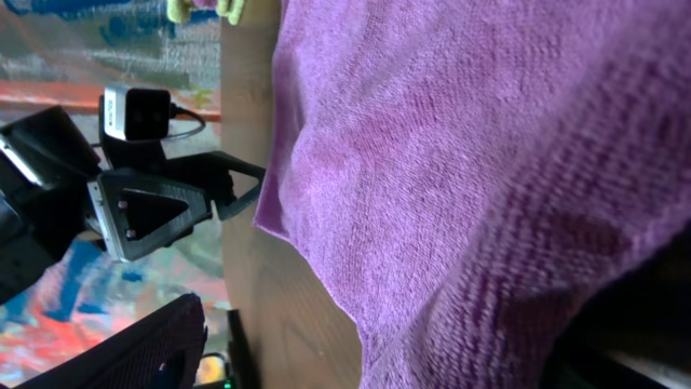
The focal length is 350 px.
range to the surface at (460, 153): 4.0 in
range to the surface at (330, 39): 7.6 in
real distance the surface at (545, 286) to the surface at (179, 268): 52.3 in
camera distance difference the surface at (180, 260) vs the surface at (545, 286): 45.4 in
depth at the surface at (550, 133): 2.6 in
